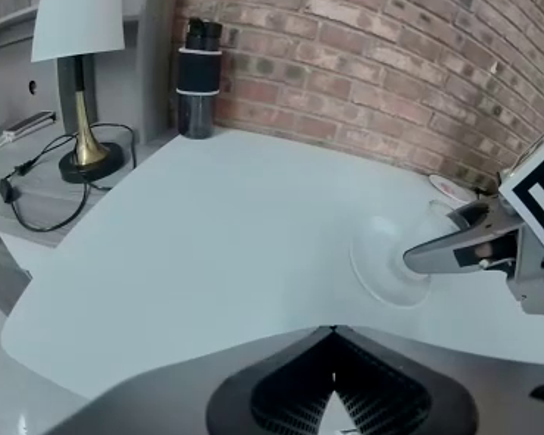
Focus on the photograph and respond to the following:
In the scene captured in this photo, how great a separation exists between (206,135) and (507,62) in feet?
2.810

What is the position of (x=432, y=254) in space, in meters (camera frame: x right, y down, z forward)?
(0.147, 0.035, 0.167)

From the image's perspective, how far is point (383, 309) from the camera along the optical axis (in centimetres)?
21.3

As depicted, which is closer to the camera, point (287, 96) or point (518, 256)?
point (518, 256)

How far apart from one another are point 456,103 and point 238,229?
66.1 cm

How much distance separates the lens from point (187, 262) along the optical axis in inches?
9.56

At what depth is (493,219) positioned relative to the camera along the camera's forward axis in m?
0.128

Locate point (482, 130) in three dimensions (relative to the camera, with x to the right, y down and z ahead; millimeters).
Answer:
(634, -290, 464)

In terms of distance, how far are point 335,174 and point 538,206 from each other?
399 mm

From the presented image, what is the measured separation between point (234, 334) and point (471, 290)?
33.5cm

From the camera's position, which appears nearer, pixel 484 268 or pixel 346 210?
pixel 484 268

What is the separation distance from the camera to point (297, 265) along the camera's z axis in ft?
0.839

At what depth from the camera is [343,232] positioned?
311mm

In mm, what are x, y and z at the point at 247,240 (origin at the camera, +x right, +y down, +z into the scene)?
(-30, 28, 280)

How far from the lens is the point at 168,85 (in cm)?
52.7

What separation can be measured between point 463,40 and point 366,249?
2.020ft

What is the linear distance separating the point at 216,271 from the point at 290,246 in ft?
0.308

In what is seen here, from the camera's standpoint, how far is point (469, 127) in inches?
18.52

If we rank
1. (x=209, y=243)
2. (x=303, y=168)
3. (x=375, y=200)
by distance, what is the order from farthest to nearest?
(x=303, y=168)
(x=375, y=200)
(x=209, y=243)

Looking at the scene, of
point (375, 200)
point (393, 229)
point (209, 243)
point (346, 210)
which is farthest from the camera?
point (375, 200)

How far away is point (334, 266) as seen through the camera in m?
0.259

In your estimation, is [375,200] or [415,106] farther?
[415,106]

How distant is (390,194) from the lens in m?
0.435
